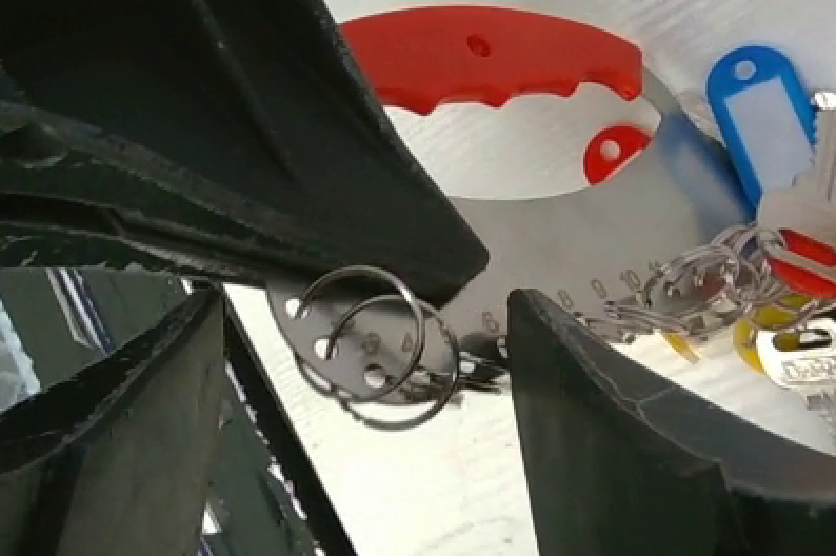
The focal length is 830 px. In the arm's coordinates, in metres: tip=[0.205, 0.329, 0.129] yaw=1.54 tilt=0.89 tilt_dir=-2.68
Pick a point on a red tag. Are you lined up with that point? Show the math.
Red tag: at (618, 144)
Going straight down, the gripper lands at: (366, 304)
Error right in the picture ≈ 0.016 m
Error up in the picture ≈ 0.024 m
Picture right, in the arm's axes = (cos(yaw), sin(yaw)) = (cos(1.54), sin(1.54)) = (0.031, 1.000)
Picture up, in the arm's axes = (-sin(yaw), cos(yaw)) = (-1.000, 0.031)
Move = error right * picture right + error up * picture up = 0.016 * (0.031, 1.000) + 0.024 * (-1.000, 0.031) = (-0.024, 0.017) m
Target = tip + move = (0.205, 0.329) + (-0.024, 0.017) = (0.181, 0.346) m
Length of the move = sqrt((-0.024)^2 + 0.017^2) = 0.029 m
Lined up (within 0.02 m)? 0.029 >= 0.02, so no
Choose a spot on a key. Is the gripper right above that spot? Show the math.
Key: at (813, 361)
Going straight down, the gripper lands at: (366, 304)
Error right in the picture ≈ 0.070 m
Error up in the picture ≈ -0.032 m
Picture right, in the arm's axes = (cos(yaw), sin(yaw)) = (cos(1.54), sin(1.54)) = (0.031, 1.000)
Picture up, in the arm's axes = (-sin(yaw), cos(yaw)) = (-1.000, 0.031)
Move = error right * picture right + error up * picture up = 0.070 * (0.031, 1.000) + (-0.032) * (-1.000, 0.031) = (0.034, 0.069) m
Target = tip + move = (0.205, 0.329) + (0.034, 0.069) = (0.239, 0.398) m
Length of the move = sqrt(0.034^2 + 0.069^2) = 0.077 m
Lined up (within 0.02 m)? 0.077 >= 0.02, so no
